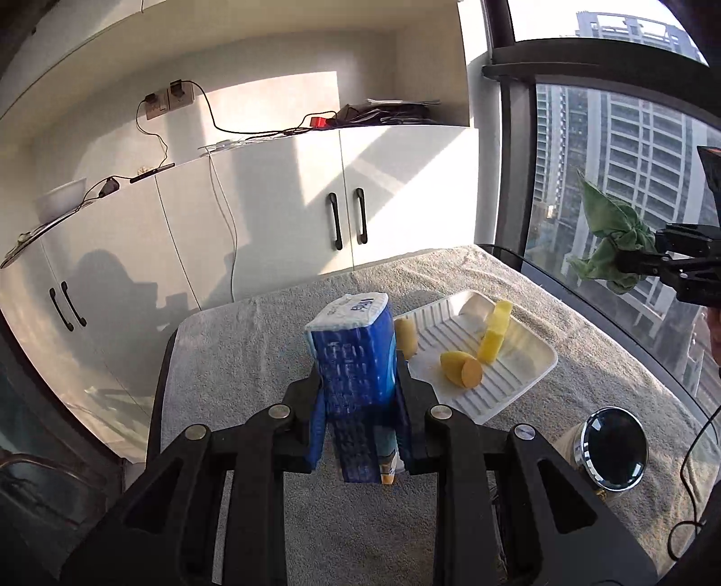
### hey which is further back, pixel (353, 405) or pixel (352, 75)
pixel (352, 75)

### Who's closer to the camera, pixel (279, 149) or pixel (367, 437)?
pixel (367, 437)

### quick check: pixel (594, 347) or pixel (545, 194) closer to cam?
pixel (594, 347)

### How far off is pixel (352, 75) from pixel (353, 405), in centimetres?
104.6

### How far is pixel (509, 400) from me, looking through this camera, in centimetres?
25.2

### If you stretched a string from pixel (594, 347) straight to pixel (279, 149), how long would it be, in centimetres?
66.4

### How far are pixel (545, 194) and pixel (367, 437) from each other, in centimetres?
88.3

